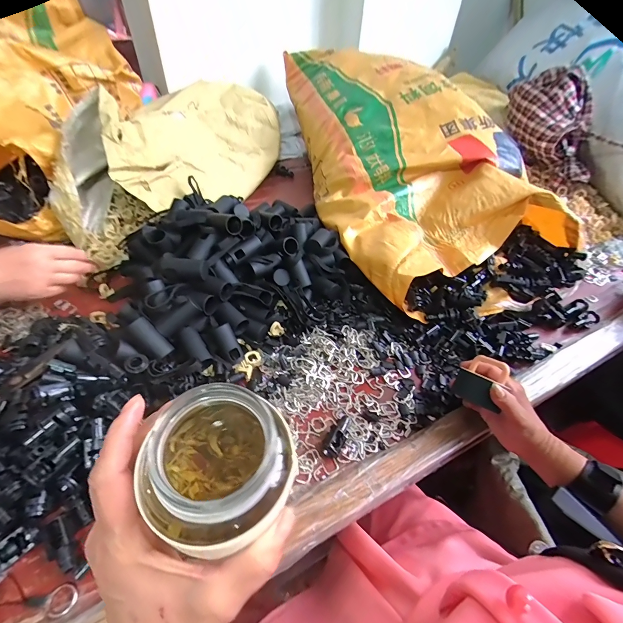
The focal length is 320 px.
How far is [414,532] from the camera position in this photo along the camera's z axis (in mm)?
450

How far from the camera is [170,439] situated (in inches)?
7.36

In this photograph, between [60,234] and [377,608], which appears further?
[60,234]

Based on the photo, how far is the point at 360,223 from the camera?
24.81 inches

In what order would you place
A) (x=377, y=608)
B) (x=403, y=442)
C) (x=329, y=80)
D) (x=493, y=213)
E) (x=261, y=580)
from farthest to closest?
1. (x=329, y=80)
2. (x=493, y=213)
3. (x=403, y=442)
4. (x=377, y=608)
5. (x=261, y=580)

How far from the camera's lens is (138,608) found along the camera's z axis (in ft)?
0.493

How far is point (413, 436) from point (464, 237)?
1.318 feet

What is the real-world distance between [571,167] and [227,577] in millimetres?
1039

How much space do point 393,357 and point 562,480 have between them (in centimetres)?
25.0

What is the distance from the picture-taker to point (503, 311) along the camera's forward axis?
0.585 m

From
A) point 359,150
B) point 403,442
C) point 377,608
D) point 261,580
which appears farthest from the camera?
point 359,150

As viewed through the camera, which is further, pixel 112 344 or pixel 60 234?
pixel 60 234

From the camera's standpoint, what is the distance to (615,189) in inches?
29.83

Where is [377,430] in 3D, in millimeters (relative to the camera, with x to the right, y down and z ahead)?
(91, 163, 445)

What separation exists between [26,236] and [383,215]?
27.34 inches

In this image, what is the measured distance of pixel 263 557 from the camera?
15.6 centimetres

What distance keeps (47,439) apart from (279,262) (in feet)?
1.283

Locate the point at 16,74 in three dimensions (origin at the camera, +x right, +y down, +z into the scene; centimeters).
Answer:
(-63.6, -51.0, 69.6)

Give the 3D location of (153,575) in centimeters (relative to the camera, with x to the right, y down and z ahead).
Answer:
(-7.4, 12.3, 15.1)

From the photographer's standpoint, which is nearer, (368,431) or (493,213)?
(368,431)

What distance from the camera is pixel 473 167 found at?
2.189ft

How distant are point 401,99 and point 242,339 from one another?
26.63 inches

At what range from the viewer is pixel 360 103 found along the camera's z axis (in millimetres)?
776
